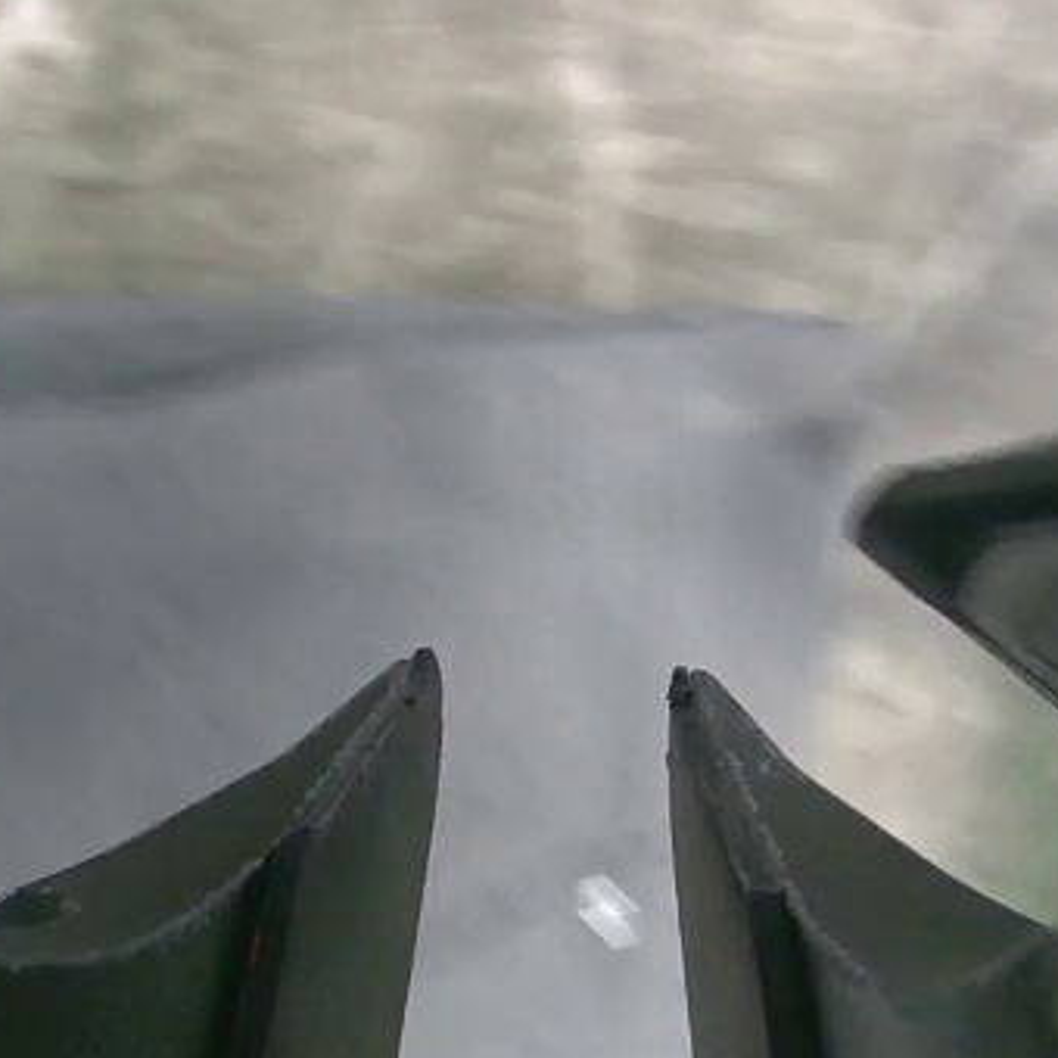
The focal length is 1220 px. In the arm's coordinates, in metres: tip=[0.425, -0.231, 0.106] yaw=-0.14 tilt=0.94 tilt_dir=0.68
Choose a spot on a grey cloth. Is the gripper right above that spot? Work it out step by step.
Grey cloth: at (150, 530)
Where the gripper would land: (209, 546)
Error right in the picture: about -0.011 m
Error up in the picture: about 0.005 m
Picture right, in the arm's axes = (cos(yaw), sin(yaw)) = (cos(-0.14), sin(-0.14)) = (0.990, -0.140)
Picture up, in the arm's axes = (-sin(yaw), cos(yaw)) = (0.140, 0.990)
Move = error right * picture right + error up * picture up = -0.011 * (0.990, -0.140) + 0.005 * (0.140, 0.990) = (-0.010, 0.006) m
New position = tip + move = (0.425, -0.231) + (-0.010, 0.006) = (0.415, -0.225) m
Distance to move = sqrt((-0.010)^2 + 0.006^2) = 0.012 m
Lined up (within 0.02 m)? 0.012 < 0.02, so yes
